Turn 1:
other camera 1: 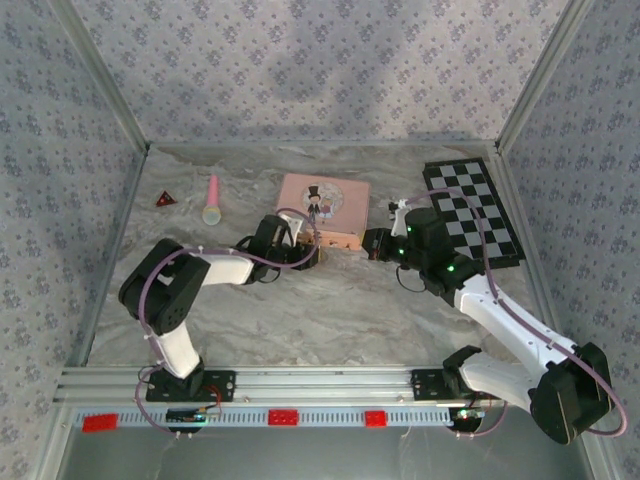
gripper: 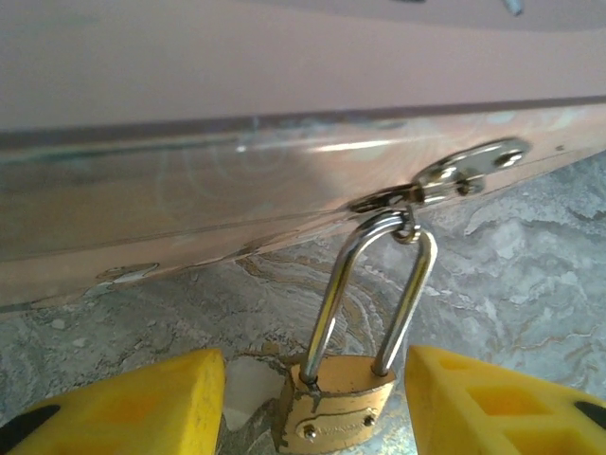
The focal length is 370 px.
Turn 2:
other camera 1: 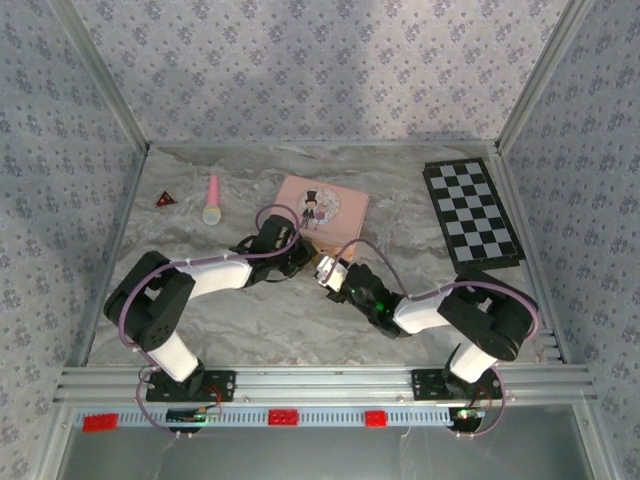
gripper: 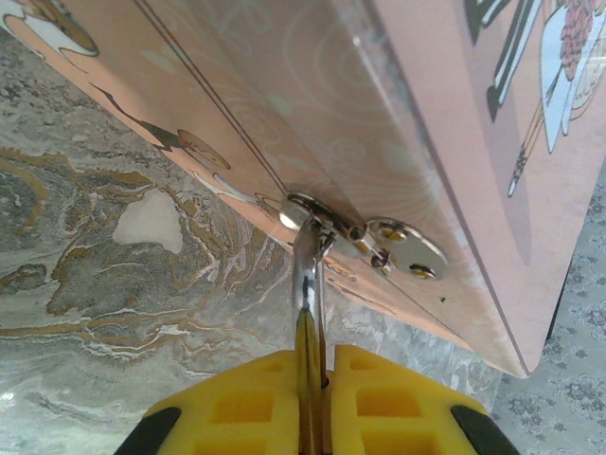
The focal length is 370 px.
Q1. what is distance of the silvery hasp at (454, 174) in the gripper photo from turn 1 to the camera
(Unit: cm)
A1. ~5.9 cm

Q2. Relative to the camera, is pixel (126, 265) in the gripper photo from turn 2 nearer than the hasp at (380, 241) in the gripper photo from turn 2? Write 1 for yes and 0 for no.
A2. 0

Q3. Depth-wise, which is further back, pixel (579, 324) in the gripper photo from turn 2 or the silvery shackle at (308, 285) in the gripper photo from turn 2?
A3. pixel (579, 324) in the gripper photo from turn 2

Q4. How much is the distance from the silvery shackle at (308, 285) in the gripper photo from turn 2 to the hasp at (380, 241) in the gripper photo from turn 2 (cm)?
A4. ~1.9 cm

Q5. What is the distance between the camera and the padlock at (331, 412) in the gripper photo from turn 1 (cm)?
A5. ~9.5 cm

